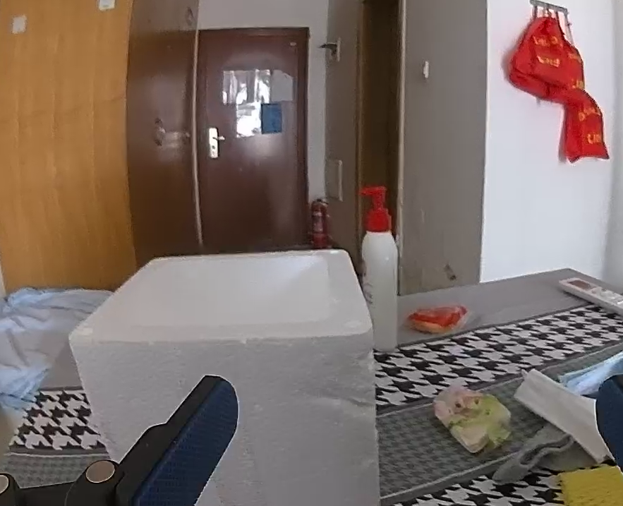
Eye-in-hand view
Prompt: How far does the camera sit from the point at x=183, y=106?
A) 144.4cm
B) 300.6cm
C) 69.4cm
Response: B

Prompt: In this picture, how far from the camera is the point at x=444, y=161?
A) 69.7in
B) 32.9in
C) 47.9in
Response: A

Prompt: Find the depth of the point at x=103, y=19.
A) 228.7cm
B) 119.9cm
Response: B

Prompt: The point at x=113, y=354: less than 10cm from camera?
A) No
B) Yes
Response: A

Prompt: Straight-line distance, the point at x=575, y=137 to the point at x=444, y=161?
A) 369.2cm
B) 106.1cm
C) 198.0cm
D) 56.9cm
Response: D

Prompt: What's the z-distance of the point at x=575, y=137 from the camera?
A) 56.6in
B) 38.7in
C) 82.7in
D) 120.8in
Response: A

